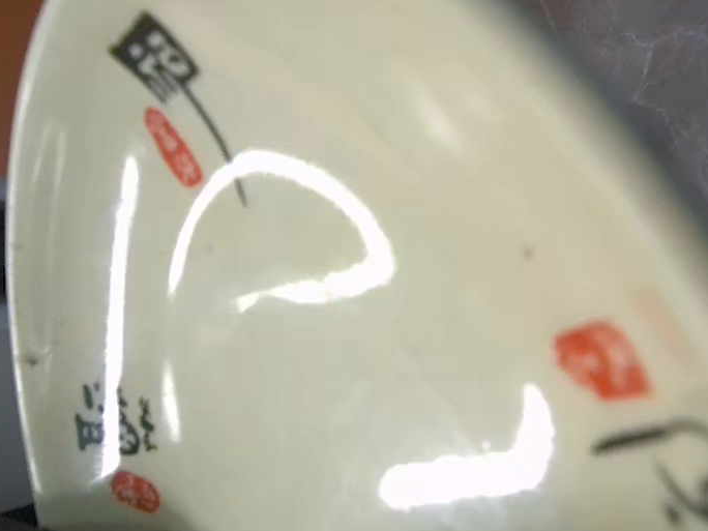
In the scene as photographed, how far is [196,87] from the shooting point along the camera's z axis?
0.077 metres

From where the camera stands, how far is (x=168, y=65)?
7.8 cm

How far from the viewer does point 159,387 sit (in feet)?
0.395

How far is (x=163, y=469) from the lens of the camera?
0.125m

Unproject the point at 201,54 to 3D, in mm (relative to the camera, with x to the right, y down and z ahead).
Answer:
(-15, -20, 73)

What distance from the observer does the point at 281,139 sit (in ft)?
0.228

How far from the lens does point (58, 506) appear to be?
146 mm

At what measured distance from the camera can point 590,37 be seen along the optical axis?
46.4 centimetres

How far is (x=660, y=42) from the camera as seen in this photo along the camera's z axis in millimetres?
384

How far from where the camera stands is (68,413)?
138mm
